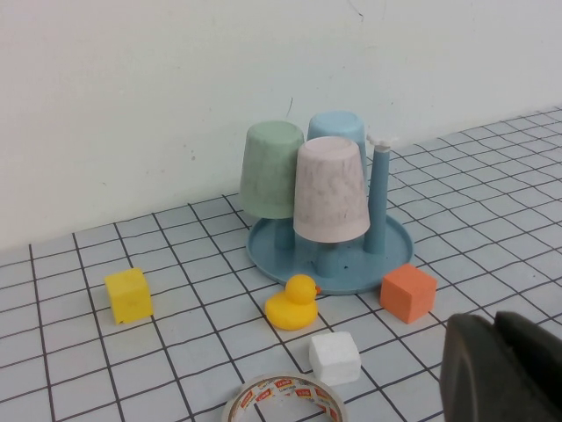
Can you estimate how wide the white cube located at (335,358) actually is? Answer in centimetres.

4.0

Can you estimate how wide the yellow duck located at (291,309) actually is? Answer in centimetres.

5.3

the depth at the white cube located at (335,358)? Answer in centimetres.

42.5

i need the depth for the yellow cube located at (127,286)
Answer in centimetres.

50.2

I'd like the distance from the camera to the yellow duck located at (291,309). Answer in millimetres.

493

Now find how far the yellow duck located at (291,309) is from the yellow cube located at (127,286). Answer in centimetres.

15.5

